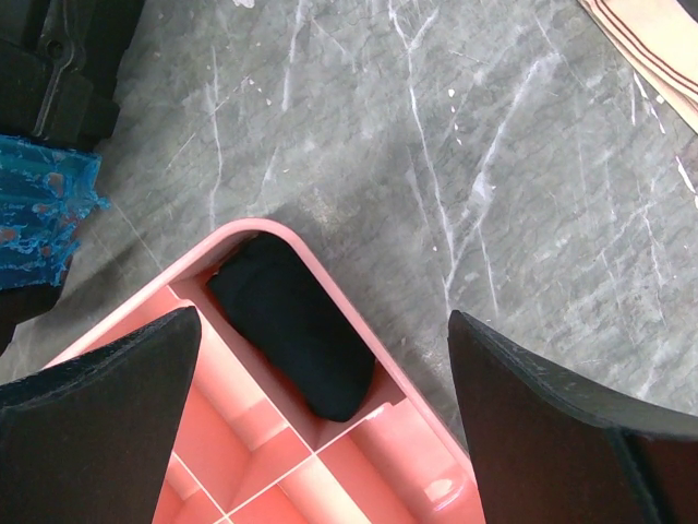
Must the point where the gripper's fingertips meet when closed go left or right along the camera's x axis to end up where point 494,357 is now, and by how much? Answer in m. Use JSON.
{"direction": "right", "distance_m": 0.041}

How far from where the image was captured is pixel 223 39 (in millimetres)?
285

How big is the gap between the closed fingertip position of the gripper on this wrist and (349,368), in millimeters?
105

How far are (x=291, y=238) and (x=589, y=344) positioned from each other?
0.698ft

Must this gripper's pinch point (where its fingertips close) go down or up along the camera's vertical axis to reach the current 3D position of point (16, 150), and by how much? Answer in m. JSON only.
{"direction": "up", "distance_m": 0.062}

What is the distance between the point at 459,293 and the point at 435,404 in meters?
0.076

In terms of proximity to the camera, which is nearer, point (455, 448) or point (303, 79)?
point (455, 448)

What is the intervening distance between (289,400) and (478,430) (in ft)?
0.511

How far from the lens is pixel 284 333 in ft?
0.794

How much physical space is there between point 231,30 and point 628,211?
27.0 centimetres

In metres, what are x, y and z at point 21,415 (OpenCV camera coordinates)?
(-0.048, 0.022, 0.067)

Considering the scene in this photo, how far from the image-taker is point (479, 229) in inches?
11.71

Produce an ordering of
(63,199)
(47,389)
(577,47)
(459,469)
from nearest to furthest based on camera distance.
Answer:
(47,389)
(63,199)
(577,47)
(459,469)

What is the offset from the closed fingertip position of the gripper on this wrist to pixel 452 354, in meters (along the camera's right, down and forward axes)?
(0.040, 0.010, -0.004)

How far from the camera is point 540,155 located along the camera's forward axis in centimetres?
29.2

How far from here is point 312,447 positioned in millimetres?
242

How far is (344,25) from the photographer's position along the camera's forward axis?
11.19 inches

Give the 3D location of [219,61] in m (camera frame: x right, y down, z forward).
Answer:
(-0.079, -0.123, 0.287)

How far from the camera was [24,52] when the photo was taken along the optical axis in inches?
6.61

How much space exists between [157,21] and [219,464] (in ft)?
0.880

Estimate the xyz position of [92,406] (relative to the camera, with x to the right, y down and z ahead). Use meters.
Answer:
(-0.047, 0.027, 0.085)

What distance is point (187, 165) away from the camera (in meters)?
0.294

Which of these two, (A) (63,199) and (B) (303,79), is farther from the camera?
(B) (303,79)

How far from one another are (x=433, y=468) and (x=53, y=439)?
0.914 feet

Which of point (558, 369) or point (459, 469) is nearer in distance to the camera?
point (558, 369)

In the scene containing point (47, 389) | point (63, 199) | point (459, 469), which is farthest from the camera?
point (459, 469)

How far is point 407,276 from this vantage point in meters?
0.301
